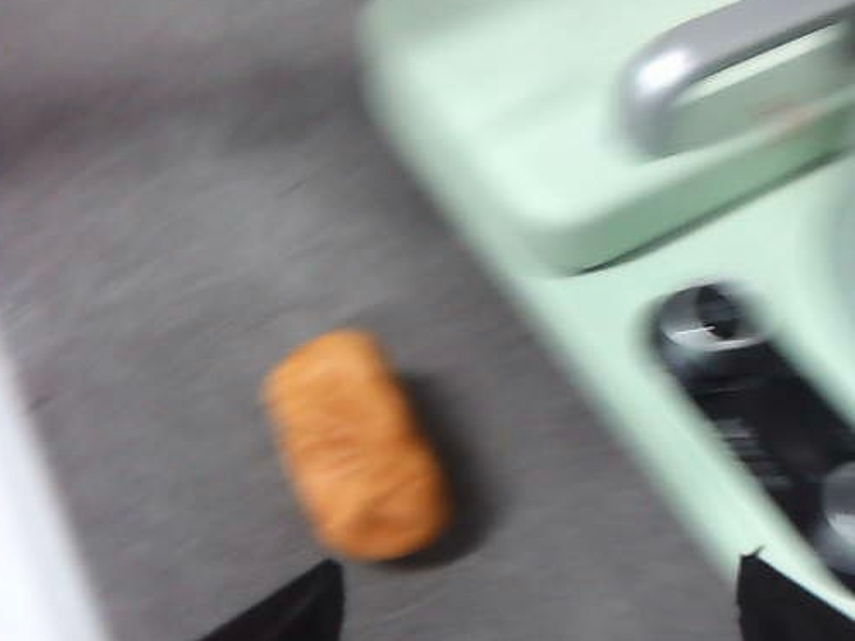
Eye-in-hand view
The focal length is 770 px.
**Which way is the orange-brown potato at (359, 461), left or right of the gripper jaws?
1) left
2) right**
1

**gripper pushed 0.26 m where it points... still short of the orange-brown potato at (359, 461)?
1) Yes
2) No**
2

